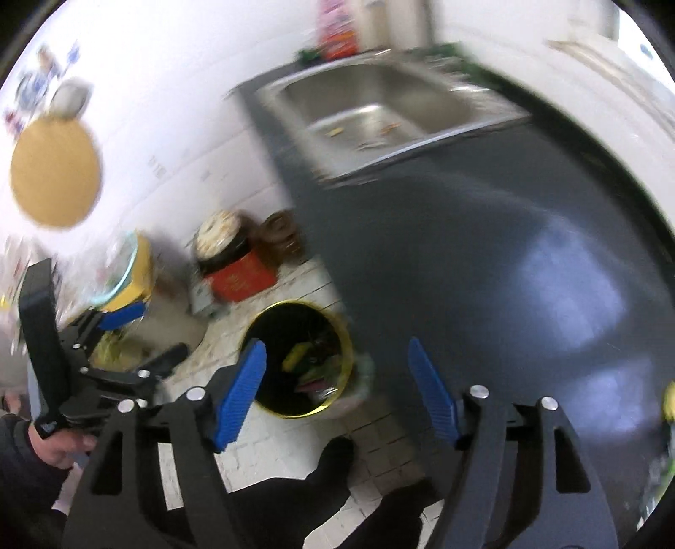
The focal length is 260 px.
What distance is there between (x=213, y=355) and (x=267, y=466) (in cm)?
55.0

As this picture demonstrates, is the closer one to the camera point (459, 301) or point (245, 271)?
point (459, 301)

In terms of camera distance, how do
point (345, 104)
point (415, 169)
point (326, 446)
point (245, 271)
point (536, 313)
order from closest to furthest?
point (536, 313) → point (415, 169) → point (345, 104) → point (326, 446) → point (245, 271)

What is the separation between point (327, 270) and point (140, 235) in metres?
1.02

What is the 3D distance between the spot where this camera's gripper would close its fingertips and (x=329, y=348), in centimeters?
57.6

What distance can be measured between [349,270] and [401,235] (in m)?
0.06

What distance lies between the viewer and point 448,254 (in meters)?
0.23

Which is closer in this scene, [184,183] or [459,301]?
[459,301]

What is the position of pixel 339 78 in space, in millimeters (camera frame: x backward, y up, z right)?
(-545, 535, 2)

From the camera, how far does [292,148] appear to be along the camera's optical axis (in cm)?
35.6

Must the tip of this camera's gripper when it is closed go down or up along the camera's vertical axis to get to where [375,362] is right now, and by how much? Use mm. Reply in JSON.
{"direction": "down", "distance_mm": 34}

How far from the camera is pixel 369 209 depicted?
0.27 metres

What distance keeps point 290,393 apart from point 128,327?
725 millimetres

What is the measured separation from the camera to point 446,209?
0.841 feet

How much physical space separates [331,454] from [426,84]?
1.10 m

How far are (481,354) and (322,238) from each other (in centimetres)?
19.1

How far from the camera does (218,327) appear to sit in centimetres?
111.2

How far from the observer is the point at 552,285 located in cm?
19.6

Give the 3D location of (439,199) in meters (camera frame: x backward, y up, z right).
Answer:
(-0.263, 0.086, 0.111)

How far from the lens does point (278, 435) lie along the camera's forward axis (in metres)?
0.85

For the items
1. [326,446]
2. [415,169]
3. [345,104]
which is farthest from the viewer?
[326,446]

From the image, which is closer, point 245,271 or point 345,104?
point 345,104

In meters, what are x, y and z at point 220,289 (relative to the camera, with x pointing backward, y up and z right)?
(-1.014, -0.051, -0.503)

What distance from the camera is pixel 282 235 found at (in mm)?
1026

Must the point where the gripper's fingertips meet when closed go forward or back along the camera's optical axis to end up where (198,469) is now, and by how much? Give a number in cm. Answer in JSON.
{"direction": "back", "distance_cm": 8.6}

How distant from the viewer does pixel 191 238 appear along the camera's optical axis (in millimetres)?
1052

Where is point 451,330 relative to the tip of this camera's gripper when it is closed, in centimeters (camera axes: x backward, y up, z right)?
(-7.4, -0.9, 9.5)
